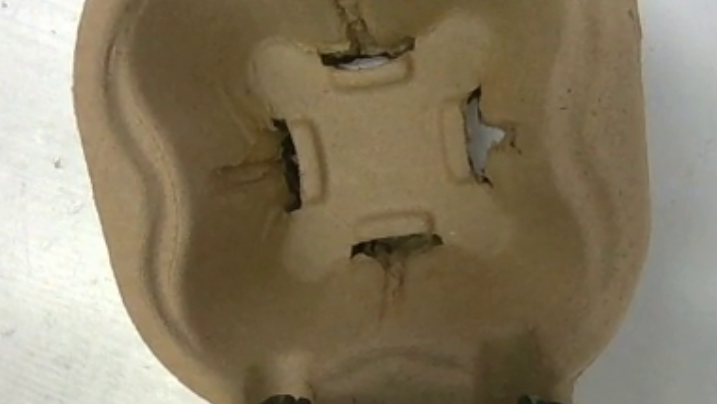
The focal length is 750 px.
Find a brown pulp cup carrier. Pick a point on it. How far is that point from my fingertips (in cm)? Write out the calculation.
Where the fingertips would meet: pixel (400, 384), depth ≈ 14.9 cm
Brown pulp cup carrier: pixel (363, 121), depth ≈ 16.6 cm
Ahead = object depth − fingertip depth = 16.6 − 14.9 = 1.7 cm
Right of the fingertips ≈ -0.9 cm
Down from the fingertips ≈ -5.6 cm
Distance = √(ahead² + right² + down²) = √(1.7² + (-0.9)² + (-5.6)²) = 5.9 cm
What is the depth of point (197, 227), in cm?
14.5
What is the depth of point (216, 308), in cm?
15.2
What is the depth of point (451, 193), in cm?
16.8
